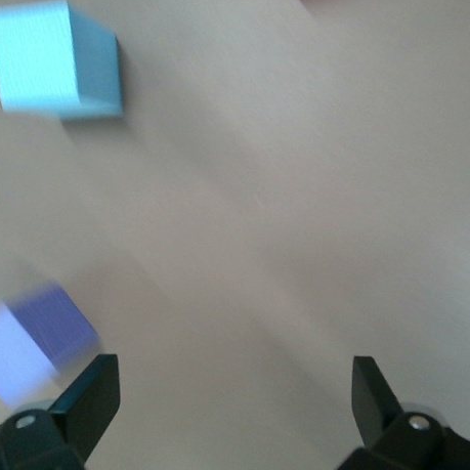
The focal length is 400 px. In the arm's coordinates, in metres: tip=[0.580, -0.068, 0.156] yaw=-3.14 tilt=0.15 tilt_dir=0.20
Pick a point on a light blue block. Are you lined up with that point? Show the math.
Light blue block: at (55, 55)
Spot straight below the gripper: (276, 281)
Error right in the picture ≈ -0.139 m
Error up in the picture ≈ 0.166 m
Picture right, in the arm's axes = (cos(yaw), sin(yaw)) = (cos(-3.14), sin(-3.14)) = (-1.000, -0.002)
Picture up, in the arm's axes = (-sin(yaw), cos(yaw)) = (0.002, -1.000)
Move = error right * picture right + error up * picture up = -0.139 * (-1.000, -0.002) + 0.166 * (0.002, -1.000) = (0.139, -0.166) m
Goal = tip + move = (0.580, -0.068) + (0.139, -0.166) = (0.719, -0.234) m
Length of the move = sqrt(0.139^2 + (-0.166)^2) = 0.217 m
Lined up (within 0.02 m)? 0.217 >= 0.02, so no
